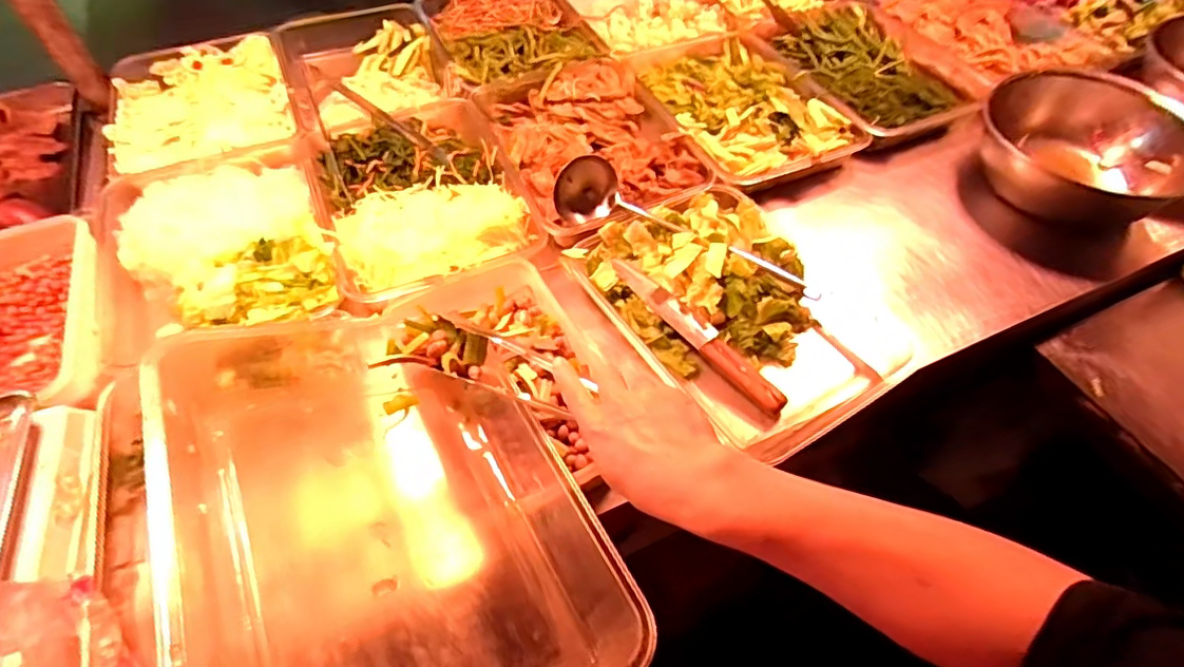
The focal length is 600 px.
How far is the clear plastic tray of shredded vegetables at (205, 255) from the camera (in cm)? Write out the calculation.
Edges: (104, 298), (331, 241)
Real span: about 29.9 cm
Span in the image = sqrt((331 - 104)^2 + (298 - 241)^2) = 234 px
Depth = focal length * real span / span in the image = 600 * 29.9 / 234 = 76.7 cm
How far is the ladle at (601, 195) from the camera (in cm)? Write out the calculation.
Edges: (555, 204), (805, 282)
Real span: about 31.7 cm
Span in the image = sqrt((805 - 555)^2 + (282 - 204)^2) = 262 px
Depth = focal length * real span / span in the image = 600 * 31.7 / 262 = 72.6 cm
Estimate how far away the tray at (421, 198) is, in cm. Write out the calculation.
Edges: (321, 225), (507, 165)
Real span: about 26.3 cm
Span in the image = sqrt((507 - 321)^2 + (225 - 165)^2) = 195 px
Depth = focal length * real span / span in the image = 600 * 26.3 / 195 = 80.9 cm
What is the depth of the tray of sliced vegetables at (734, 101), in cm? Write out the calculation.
Edges: (628, 59), (870, 140)
Real span: about 39.3 cm
Span in the image = sqrt((870 - 628)^2 + (140 - 59)^2) = 255 px
Depth = focal length * real span / span in the image = 600 * 39.3 / 255 = 92.5 cm
